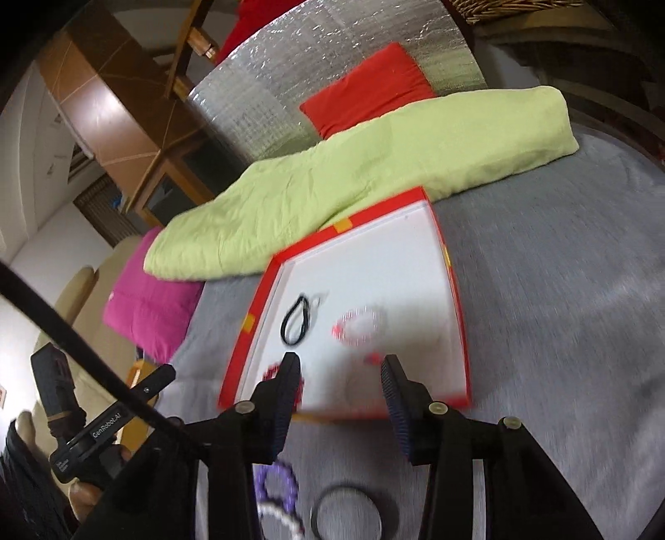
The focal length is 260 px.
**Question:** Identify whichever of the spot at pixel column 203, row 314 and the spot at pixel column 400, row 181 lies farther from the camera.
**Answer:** The spot at pixel column 203, row 314

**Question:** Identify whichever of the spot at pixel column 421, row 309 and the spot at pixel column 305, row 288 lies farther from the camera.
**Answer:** The spot at pixel column 305, row 288

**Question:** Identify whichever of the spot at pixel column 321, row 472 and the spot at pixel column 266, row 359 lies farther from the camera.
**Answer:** The spot at pixel column 266, row 359

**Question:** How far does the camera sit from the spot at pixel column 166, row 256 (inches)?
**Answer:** 18.4 inches

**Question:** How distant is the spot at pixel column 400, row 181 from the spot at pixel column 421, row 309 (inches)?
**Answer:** 7.2 inches

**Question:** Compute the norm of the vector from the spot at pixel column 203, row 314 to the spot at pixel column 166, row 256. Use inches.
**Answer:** 6.1 inches

